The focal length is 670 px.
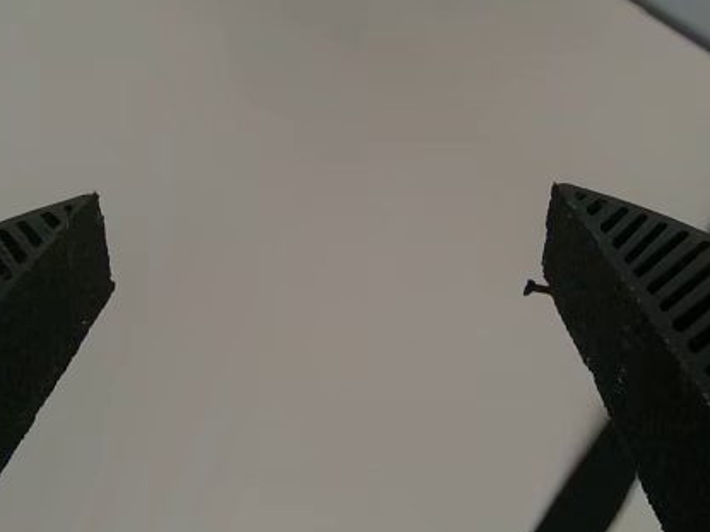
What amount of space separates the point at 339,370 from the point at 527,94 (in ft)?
0.487

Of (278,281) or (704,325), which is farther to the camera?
(278,281)

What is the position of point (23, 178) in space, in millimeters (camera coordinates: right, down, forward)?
(-145, -38, 293)

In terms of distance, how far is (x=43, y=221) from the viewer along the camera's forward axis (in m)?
0.107

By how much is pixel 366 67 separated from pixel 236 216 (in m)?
0.090

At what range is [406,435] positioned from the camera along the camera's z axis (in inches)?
10.94

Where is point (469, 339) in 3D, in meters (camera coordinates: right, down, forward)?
(0.048, 0.030, 0.284)

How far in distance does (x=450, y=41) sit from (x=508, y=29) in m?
0.028

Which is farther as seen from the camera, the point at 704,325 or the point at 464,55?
the point at 464,55

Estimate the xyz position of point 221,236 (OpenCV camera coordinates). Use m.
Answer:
(-0.057, -0.013, 0.289)

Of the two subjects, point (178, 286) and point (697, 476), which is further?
point (178, 286)

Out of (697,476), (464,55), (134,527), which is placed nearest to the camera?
(697,476)

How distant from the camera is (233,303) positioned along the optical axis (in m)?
0.285

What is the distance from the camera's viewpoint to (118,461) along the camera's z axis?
276 mm

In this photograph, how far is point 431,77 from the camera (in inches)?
11.83

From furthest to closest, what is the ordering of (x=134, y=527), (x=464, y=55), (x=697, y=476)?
(x=464, y=55)
(x=134, y=527)
(x=697, y=476)

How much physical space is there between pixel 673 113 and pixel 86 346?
277 millimetres

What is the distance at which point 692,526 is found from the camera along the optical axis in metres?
0.077

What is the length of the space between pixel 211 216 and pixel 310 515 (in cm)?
12.9

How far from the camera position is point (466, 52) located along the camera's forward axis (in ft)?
0.992

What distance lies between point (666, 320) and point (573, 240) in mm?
29

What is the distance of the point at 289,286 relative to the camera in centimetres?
28.7

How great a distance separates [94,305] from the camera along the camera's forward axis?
11.9 cm
